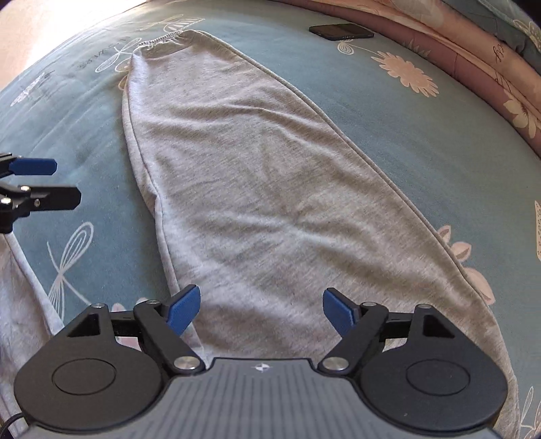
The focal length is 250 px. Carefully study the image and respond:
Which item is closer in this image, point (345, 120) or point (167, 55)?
point (345, 120)

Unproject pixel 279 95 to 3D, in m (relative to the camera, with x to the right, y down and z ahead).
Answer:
(0.019, -0.168, 0.273)

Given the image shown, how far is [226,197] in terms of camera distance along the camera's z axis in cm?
22.0

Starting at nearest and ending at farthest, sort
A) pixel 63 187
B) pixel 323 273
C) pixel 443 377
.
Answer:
pixel 443 377 → pixel 63 187 → pixel 323 273

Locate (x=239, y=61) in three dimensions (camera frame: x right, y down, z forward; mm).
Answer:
(-36, -252, 305)

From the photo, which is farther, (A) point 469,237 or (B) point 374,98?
(B) point 374,98

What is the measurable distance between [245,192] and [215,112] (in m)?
0.12

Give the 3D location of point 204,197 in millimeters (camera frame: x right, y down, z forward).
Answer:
(-53, -33, 219)

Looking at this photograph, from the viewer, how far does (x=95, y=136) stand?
0.825ft

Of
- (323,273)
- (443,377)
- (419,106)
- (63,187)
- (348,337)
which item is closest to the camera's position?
(443,377)

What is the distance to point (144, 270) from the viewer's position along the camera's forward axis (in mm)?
193

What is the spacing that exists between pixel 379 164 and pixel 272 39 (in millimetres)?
320

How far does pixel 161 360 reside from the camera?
6.1 centimetres

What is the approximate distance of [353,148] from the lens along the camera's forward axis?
249mm

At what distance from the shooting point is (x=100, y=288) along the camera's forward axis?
183 mm

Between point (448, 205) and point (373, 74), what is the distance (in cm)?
25.6

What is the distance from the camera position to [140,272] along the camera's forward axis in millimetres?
192

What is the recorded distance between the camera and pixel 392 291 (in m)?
0.19

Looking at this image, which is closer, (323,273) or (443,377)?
(443,377)

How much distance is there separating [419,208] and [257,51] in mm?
340

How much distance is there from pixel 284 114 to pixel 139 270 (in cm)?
22.0

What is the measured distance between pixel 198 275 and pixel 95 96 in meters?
0.35

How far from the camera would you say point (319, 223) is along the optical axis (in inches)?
8.48
